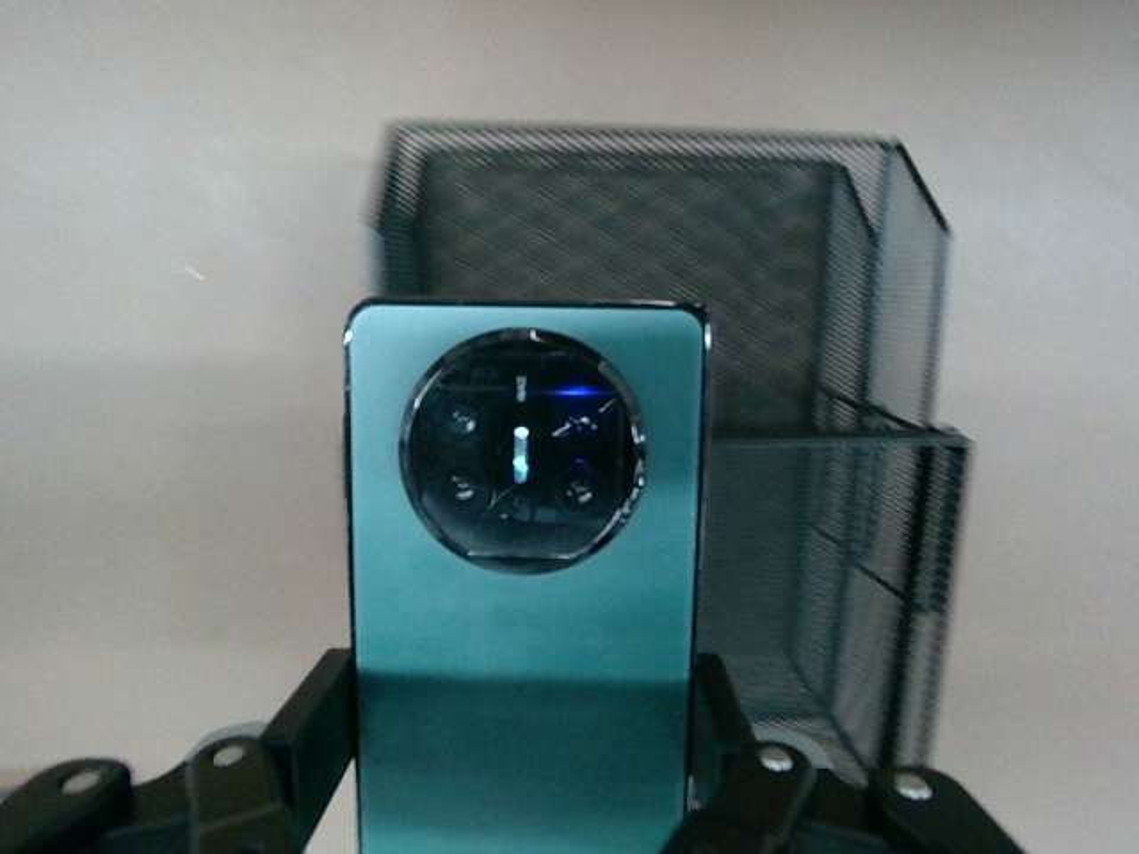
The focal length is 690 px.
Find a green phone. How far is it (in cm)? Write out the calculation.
Pixel: (527, 436)
Endpoints: (351, 576), (694, 576)
Size in the image = 694 - 351 = 343 px
Physical size ≈ 6.9 cm
Distance from the camera = focal length × physical size / size in the image = 690 × 6.9 / 343 = 13.9 cm
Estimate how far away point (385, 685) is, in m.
0.143
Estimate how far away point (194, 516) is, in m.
0.417
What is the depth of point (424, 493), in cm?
13.5
